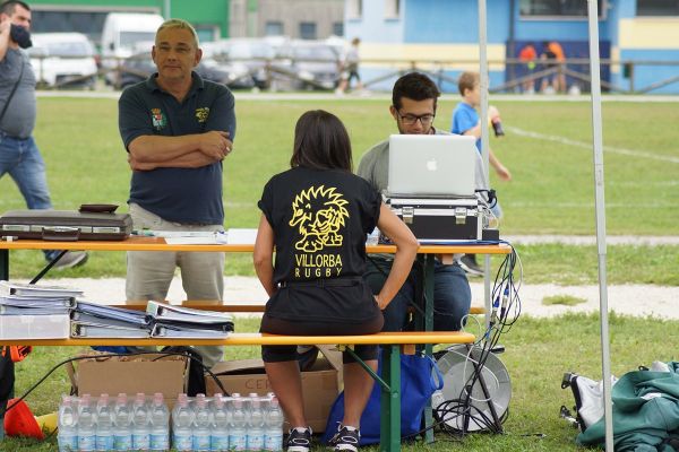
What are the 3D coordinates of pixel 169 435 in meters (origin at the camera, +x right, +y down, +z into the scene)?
(-0.80, 0.99, 12.11)

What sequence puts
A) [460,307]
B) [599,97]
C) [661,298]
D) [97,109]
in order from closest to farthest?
[599,97], [460,307], [661,298], [97,109]

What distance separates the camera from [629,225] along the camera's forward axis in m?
28.7

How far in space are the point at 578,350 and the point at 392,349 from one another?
16.4 feet

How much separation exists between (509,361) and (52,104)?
48.5 m

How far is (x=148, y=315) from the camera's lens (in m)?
11.6

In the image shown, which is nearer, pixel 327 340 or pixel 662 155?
pixel 327 340

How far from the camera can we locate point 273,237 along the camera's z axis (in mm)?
11570

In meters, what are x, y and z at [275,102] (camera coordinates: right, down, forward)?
(-1.66, -3.23, 67.12)

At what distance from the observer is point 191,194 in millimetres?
14094

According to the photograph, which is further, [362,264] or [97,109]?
[97,109]

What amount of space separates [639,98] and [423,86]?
59766mm

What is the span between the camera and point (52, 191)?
1314 inches

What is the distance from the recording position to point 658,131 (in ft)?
175

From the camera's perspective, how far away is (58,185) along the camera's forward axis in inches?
1367

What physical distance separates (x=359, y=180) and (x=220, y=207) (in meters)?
3.01

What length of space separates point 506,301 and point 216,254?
2.33 m

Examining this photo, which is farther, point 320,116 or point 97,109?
point 97,109

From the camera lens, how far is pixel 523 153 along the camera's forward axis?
4559 centimetres

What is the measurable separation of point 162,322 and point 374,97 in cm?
6164

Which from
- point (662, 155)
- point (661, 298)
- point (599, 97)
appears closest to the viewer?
point (599, 97)

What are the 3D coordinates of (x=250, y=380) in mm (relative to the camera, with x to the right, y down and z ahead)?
(-449, 781, 13031)

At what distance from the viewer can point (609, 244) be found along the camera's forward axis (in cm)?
2545
